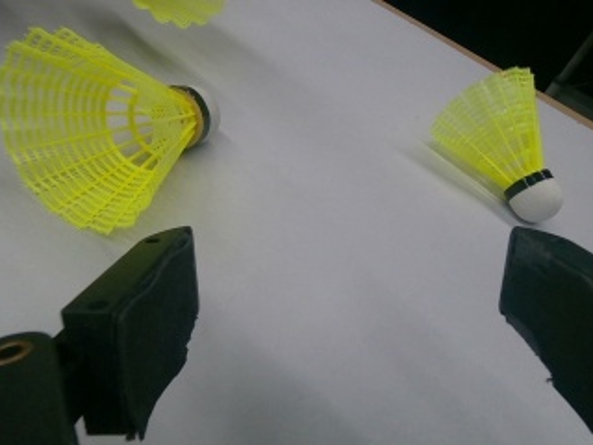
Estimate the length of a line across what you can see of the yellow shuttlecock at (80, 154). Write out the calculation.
Actual size ≈ 5.8 cm
Opposite edges: (55, 210), (123, 62)
Size in the image = sqrt((123 - 55)^2 + (210 - 62)^2) = 163 px
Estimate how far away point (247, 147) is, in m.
0.205
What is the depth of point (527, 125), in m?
0.221
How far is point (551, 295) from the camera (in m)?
0.080
